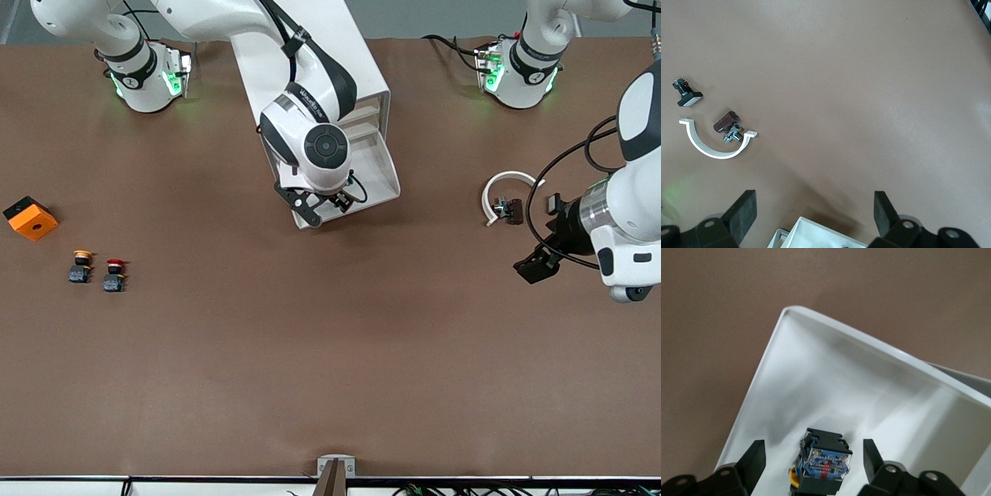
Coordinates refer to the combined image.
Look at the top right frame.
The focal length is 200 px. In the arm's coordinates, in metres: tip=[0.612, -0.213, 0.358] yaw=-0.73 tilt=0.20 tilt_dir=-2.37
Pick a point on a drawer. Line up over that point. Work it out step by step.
Drawer: at (815, 232)
Where the gripper would land: (825, 109)
Error right in the picture ≈ -0.029 m
Error up in the picture ≈ -0.297 m
Picture right, in the arm's axes = (cos(yaw), sin(yaw)) = (cos(-0.73), sin(-0.73)) = (0.745, -0.667)
Picture up, in the arm's axes = (-sin(yaw), cos(yaw)) = (0.667, 0.745)
Move = error right × picture right + error up × picture up = -0.029 × (0.745, -0.667) + (-0.297) × (0.667, 0.745) = (-0.220, -0.202) m
Target = tip + move = (0.612, -0.213) + (-0.220, -0.202) = (0.392, -0.415) m
Length of the move = √((-0.220)² + (-0.202)²) = 0.299 m
Lined up already (within 0.02 m)? 0.299 ≥ 0.02, so no
